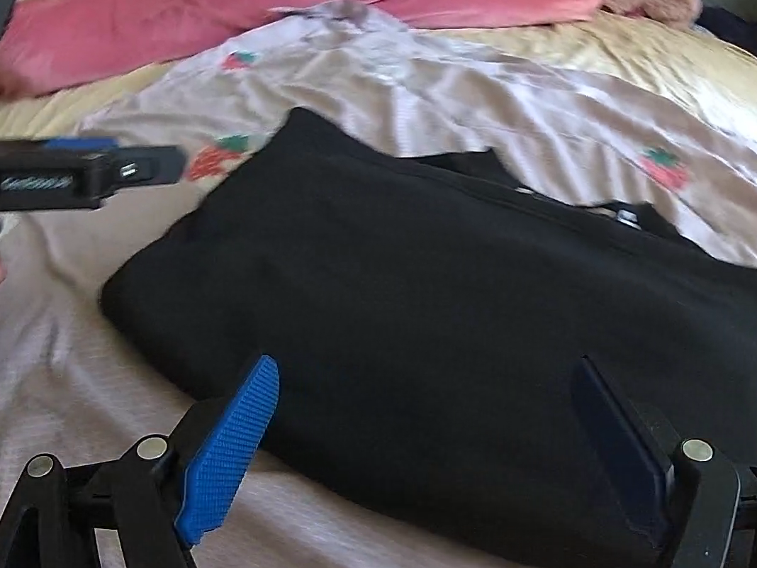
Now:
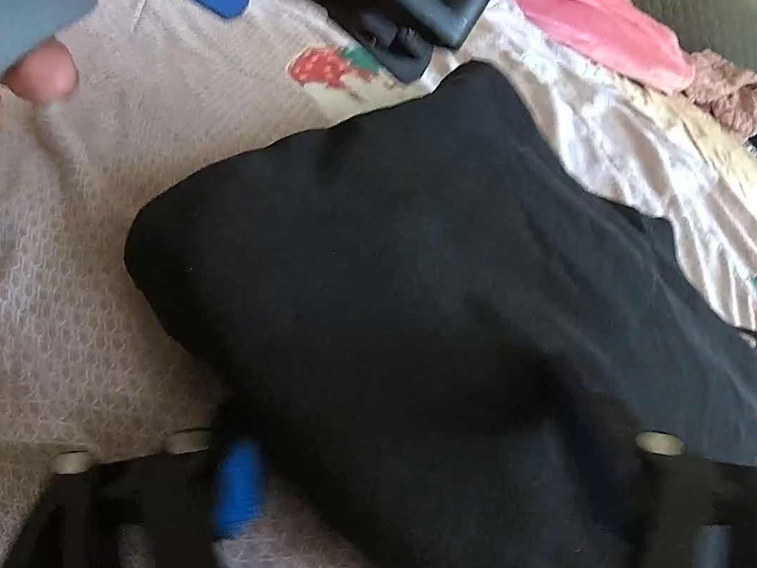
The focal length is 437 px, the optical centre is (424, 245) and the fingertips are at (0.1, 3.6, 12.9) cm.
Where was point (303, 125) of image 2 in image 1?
[195, 207]
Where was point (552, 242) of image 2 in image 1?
[354, 221]
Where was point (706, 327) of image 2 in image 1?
[540, 221]
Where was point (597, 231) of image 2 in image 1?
[395, 191]
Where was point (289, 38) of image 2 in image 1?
[185, 151]
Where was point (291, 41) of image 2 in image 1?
[186, 153]
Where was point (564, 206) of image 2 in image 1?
[366, 186]
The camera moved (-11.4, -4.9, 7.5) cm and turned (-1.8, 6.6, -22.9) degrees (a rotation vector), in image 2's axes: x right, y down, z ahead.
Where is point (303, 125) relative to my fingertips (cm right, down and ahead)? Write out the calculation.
In image 1: (195, 207)
Lens distortion: too large to triangulate
Estimated depth ≈ 18.3 cm
Right of the camera ≈ -5.4 cm
Down from the camera ≈ -5.3 cm
Offset = (right, down, depth) - fingertips = (-5.4, -5.3, 18.3) - (0.1, 3.6, 12.9) = (-5.5, -8.9, 5.4) cm
Is that point where the fingertips would close? no
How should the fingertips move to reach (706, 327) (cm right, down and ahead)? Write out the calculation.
In image 1: (540, 221)
Lens distortion: too large to triangulate
Estimated depth ≈ 19.1 cm
Right of the camera ≈ 14.7 cm
Down from the camera ≈ 4.3 cm
Offset = (right, down, depth) - fingertips = (14.7, 4.3, 19.1) - (0.1, 3.6, 12.9) = (14.6, 0.7, 6.2) cm
Is that point where the fingertips would close? no
